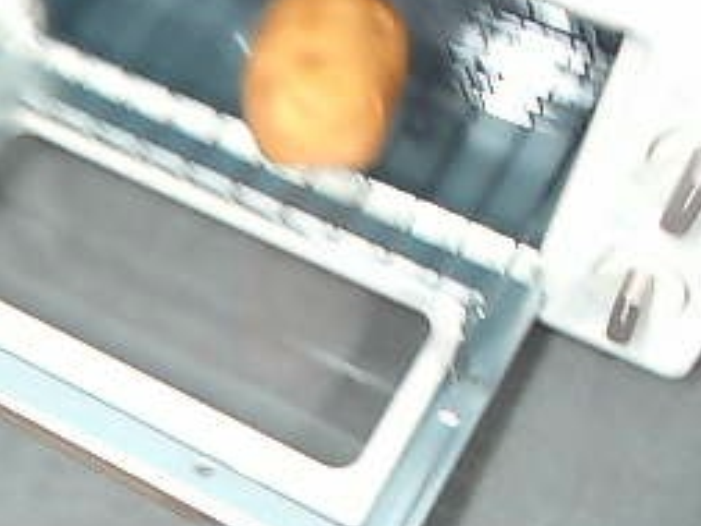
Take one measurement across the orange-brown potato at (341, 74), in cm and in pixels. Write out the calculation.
True span ≈ 5.9 cm
Endpoints: (251, 52), (399, 89)
Span in the image = √((399 − 251)² + (89 − 52)²) = 153 px
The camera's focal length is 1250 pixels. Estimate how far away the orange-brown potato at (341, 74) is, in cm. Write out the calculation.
Distance from the camera = focal length × true span / span in the image = 1250 × 5.9 / 153 = 48.2 cm
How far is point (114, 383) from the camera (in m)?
0.517
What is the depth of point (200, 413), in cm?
51.0
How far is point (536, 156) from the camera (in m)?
0.545
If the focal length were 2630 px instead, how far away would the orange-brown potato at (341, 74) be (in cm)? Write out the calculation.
Distance from the camera = focal length × true span / span in the image = 2630 × 5.9 / 153 = 101.4 cm
